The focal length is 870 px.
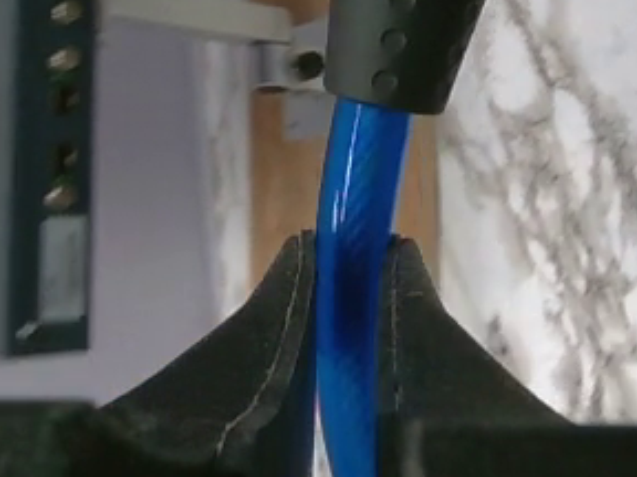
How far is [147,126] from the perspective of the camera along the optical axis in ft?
2.791

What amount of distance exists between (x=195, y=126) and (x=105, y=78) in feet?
0.344

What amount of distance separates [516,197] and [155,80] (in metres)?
0.417

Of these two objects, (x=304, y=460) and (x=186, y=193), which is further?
(x=186, y=193)

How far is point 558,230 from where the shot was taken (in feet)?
1.879

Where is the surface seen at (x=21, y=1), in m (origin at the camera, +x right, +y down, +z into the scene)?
(-0.144, -0.116, 0.423)

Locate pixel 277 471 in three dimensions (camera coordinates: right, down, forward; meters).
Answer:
(-0.004, 0.023, 0.089)

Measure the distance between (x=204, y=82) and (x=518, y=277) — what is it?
1.411ft

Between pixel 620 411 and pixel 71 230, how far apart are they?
34.6 cm

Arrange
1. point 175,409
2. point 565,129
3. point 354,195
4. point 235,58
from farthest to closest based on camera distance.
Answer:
point 235,58 → point 565,129 → point 354,195 → point 175,409

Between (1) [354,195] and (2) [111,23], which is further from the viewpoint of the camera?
(2) [111,23]

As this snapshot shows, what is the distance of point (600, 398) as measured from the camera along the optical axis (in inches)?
21.76

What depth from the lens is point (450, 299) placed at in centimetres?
64.5

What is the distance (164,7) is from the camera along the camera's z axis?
62.2 cm

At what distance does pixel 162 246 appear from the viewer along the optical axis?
2.784 ft

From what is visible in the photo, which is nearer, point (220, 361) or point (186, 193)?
point (220, 361)

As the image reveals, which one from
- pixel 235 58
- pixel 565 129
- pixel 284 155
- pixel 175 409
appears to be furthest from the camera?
pixel 235 58

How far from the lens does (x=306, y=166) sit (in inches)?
29.60

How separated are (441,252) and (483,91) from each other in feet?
0.410

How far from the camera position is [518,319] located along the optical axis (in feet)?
1.968

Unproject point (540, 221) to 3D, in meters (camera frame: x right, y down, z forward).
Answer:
(0.152, -0.011, 0.583)

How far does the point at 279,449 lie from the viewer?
0.291 ft

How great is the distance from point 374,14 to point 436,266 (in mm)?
542
